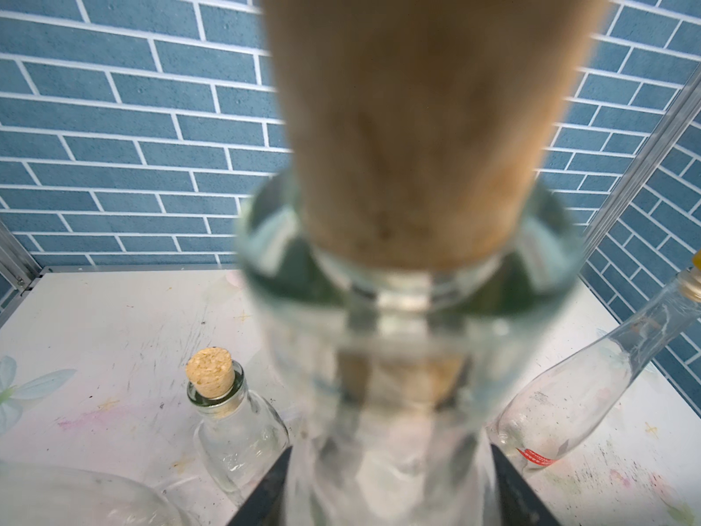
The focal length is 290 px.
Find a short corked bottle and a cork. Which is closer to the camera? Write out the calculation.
Short corked bottle: pixel (241, 437), depth ≈ 19.9 cm
Cork: pixel (209, 369), depth ≈ 16.6 cm
Depths: 16.6 < 19.9
Closer to the camera: cork
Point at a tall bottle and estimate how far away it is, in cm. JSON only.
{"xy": [559, 408], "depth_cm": 29.5}
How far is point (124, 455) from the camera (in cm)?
35.4
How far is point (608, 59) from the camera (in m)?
0.49
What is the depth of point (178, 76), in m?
0.39
